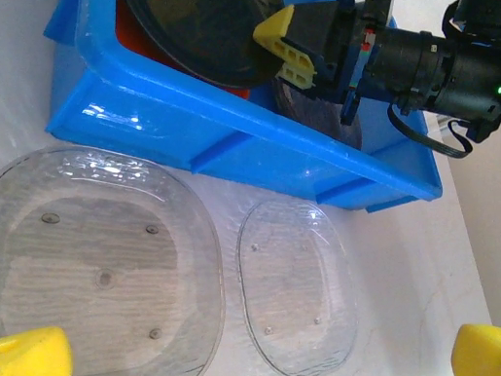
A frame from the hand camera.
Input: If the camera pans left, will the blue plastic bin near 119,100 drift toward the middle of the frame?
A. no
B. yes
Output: B
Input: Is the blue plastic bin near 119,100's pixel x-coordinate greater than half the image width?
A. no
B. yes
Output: A
